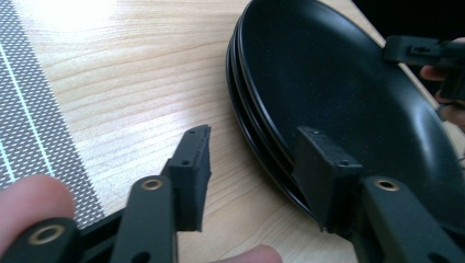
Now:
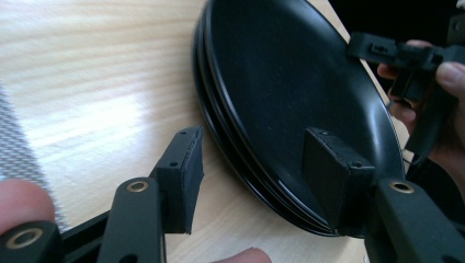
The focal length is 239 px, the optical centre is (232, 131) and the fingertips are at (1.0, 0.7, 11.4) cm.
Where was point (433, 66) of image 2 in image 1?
out of view
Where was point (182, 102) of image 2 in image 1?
[219, 118]
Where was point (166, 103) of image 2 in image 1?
[203, 120]
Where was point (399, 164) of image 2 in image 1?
[456, 173]
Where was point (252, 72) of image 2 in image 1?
[286, 86]
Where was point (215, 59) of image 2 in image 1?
[249, 72]
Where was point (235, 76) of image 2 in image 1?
[269, 90]
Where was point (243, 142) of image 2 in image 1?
[282, 151]
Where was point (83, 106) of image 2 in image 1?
[128, 128]
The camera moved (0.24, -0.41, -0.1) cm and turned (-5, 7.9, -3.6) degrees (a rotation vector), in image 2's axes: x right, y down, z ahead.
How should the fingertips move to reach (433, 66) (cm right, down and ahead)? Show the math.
In image 1: out of view, so can't triangulate
Estimated depth ≈ 21.8 cm
Right of the camera ≈ 18.6 cm
Down from the camera ≈ -6.0 cm
Offset = (right, down, depth) − fingertips = (18.6, -6.0, 21.8) − (1.0, 0.7, 11.4) = (17.6, -6.7, 10.4) cm
Between the fingers? no
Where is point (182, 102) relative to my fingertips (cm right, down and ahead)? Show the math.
In image 1: (219, 118)
Lens distortion: small
Without the rotation = (219, 118) rotated by (5, -7.9, 3.6) degrees = (187, 95)
Parallax in y = 95 − 102 = -7 px, too small to triangulate
Estimated depth ≈ 16.0 cm
Right of the camera = (x − centre x) × depth / focal length = (182 − 232) × 16.0 / 239 = -3.3 cm
Down from the camera = (y − centre y) × depth / focal length = (102 − 131) × 16.0 / 239 = -1.9 cm
Offset = (right, down, depth) − fingertips = (-3.3, -1.9, 16.0) − (1.0, 0.7, 11.4) = (-4.3, -2.6, 4.6) cm
Between the fingers? no
